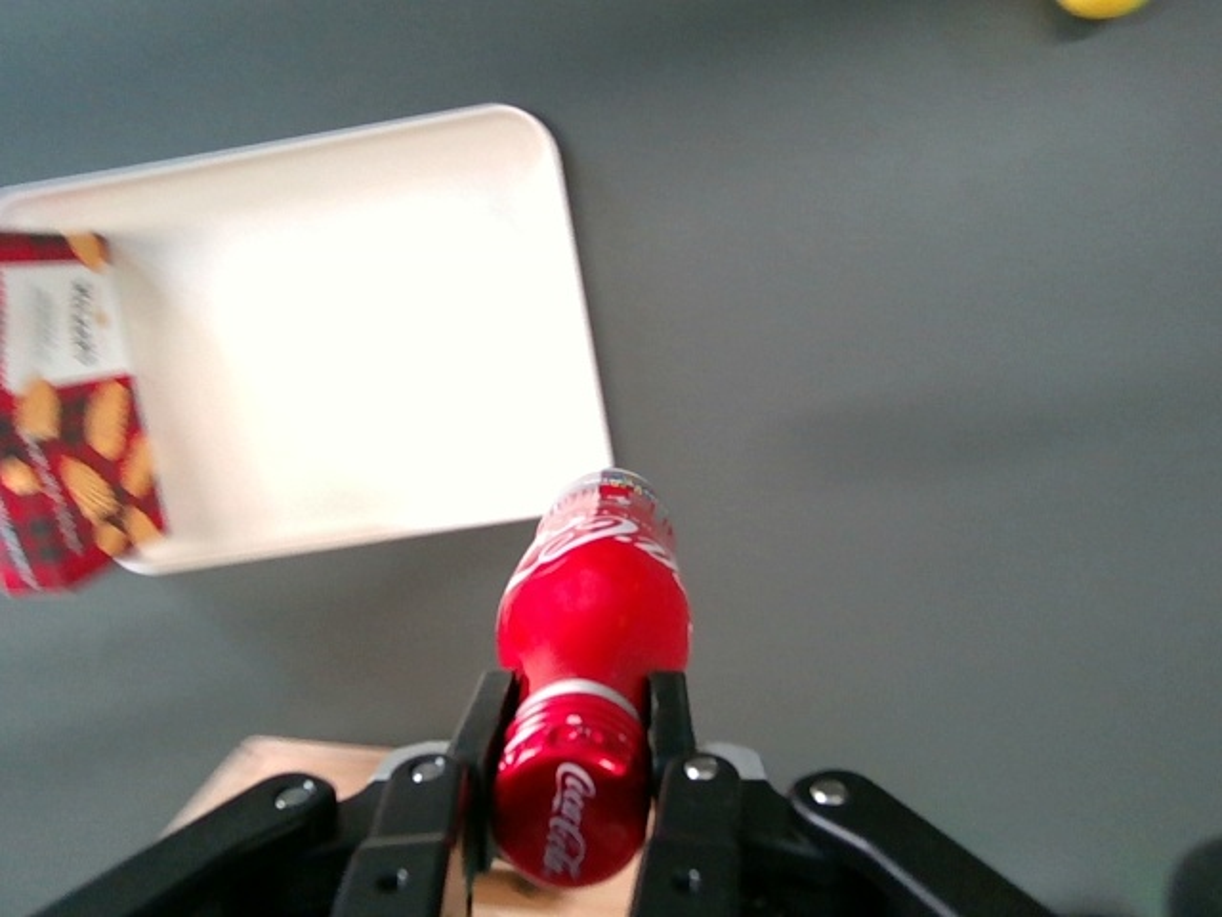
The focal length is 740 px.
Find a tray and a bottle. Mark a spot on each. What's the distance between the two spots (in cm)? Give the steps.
Tray: at (354, 304), depth ≈ 48.3 cm
Bottle: at (592, 619), depth ≈ 15.4 cm
Offset in the image plane ≈ 21.7 cm
Depth offset = 48.3 − 15.4 = 32.9 cm
Total distance = √(offset in the image plane² + depth offset²) = √(21.7² + 32.9²) = 39.4 cm
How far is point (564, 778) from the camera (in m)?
0.12
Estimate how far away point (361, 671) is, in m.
0.55
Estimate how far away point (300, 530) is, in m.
0.52
